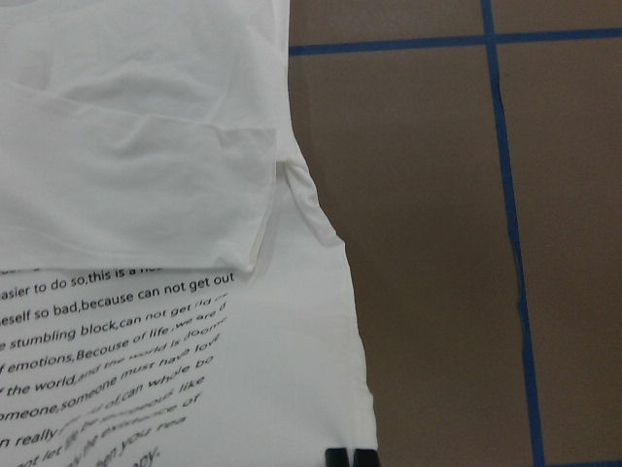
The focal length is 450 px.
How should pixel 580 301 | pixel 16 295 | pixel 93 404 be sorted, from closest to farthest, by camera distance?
1. pixel 93 404
2. pixel 16 295
3. pixel 580 301

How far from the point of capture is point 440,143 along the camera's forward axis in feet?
1.41

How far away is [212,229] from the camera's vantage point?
0.39 metres

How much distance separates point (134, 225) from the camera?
397 millimetres

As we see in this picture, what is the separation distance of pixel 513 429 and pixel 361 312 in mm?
165

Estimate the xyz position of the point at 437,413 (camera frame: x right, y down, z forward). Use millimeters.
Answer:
(110, 158, 393)

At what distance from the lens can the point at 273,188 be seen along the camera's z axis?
0.41 metres

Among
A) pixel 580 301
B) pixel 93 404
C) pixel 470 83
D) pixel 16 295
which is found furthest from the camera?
pixel 470 83

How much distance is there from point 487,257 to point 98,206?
35.5cm

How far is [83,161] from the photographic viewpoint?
1.361 feet

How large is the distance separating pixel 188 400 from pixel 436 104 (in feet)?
1.11

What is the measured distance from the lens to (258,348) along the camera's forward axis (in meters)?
0.31

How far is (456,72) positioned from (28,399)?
18.33 inches

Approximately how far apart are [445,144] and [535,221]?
110 mm

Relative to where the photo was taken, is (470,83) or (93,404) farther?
(470,83)

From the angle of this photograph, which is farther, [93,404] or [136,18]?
[136,18]

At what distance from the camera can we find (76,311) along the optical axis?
1.211ft

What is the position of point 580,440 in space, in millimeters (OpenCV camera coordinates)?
(234, 181, 389)

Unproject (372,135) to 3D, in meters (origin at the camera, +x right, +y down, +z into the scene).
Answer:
(0.058, -0.092, 0.430)

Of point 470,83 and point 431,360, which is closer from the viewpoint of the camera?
point 431,360

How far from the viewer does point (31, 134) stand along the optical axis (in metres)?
0.42

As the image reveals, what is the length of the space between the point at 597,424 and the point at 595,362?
53mm

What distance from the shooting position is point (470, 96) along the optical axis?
435 millimetres
